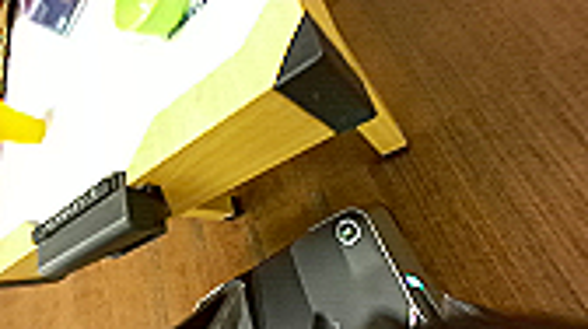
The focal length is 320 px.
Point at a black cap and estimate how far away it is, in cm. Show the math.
Location: (320, 75)
Edges: (296, 100), (342, 63)
Size in pixels = sqrt((342 - 296)**2 + (100 - 63)**2) = 59 px
Physical size ~ 5.3 cm
Depth = focal length * physical size / size in pixels = 320 * 5.3 / 59 = 28.7 cm
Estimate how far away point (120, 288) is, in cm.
163.7
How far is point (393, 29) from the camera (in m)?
1.068
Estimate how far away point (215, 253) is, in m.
1.319
